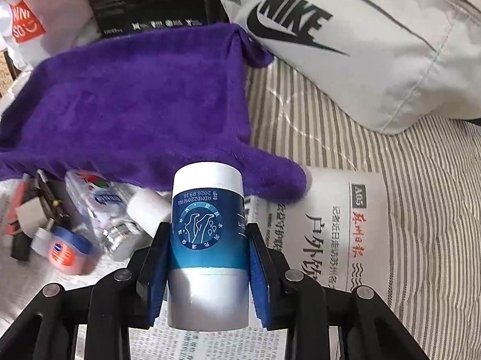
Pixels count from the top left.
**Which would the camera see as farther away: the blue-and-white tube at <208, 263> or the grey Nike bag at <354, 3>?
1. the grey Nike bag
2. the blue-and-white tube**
1

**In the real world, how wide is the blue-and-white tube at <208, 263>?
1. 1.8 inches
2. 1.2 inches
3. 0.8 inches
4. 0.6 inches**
2

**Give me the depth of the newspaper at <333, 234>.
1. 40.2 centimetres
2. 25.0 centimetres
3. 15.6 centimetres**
3

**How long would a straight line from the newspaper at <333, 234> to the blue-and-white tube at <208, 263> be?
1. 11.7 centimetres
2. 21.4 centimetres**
1

